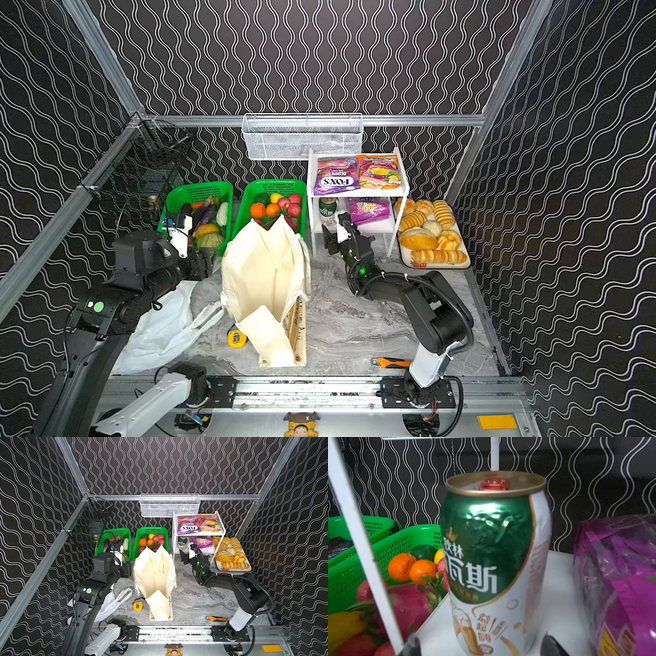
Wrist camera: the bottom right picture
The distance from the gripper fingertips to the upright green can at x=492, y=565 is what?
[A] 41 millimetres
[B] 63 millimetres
[A] 41 millimetres
